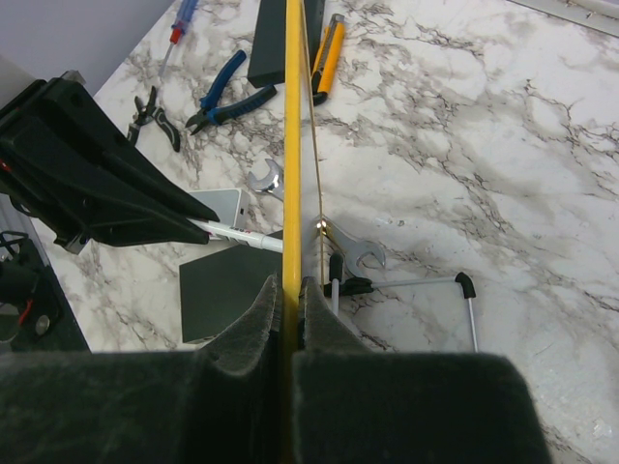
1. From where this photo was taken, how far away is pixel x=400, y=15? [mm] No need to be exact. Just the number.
501
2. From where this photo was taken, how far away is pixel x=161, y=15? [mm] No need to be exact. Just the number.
760
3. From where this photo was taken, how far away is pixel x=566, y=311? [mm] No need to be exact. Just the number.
331
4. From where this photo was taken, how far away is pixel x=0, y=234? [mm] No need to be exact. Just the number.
682
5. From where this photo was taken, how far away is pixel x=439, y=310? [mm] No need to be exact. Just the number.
371
